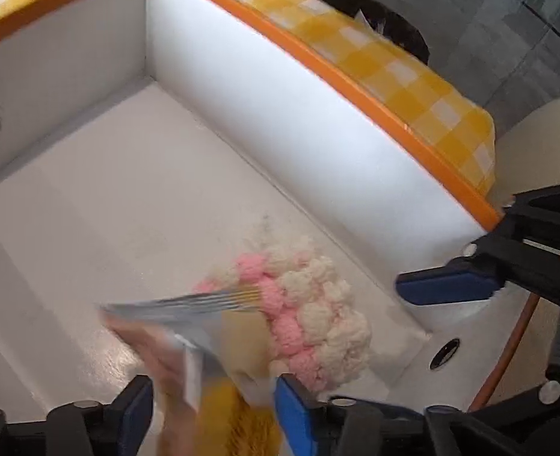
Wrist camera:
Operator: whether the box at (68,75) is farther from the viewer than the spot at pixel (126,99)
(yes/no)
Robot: no
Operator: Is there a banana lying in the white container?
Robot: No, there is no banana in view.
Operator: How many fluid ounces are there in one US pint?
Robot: There are 16 US fluid ounces in one US pint.
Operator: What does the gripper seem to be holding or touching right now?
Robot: It seems to have a blurry, shiny packet between its jaws.
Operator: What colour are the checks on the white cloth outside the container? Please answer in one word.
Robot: Yellow
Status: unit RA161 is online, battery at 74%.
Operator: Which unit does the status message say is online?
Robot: The unit that is online is RA161.
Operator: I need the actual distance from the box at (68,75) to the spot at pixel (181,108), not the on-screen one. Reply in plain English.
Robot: They're about 8.5cm apart.
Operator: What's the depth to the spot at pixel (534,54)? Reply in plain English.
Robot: It's roughly 140.8cm from the lens.
